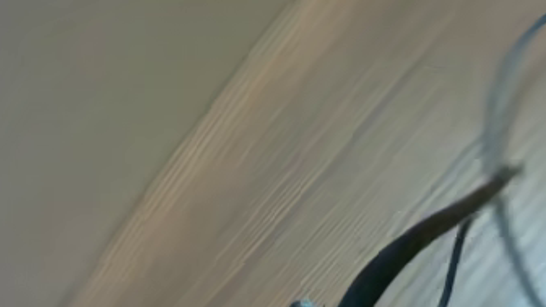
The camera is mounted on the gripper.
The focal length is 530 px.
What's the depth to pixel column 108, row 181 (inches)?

22.4

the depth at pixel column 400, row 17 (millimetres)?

446

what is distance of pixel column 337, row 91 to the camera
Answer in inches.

18.4

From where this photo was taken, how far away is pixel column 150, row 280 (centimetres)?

55.2

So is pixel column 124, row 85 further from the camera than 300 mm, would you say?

Yes.

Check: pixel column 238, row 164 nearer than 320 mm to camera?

No.

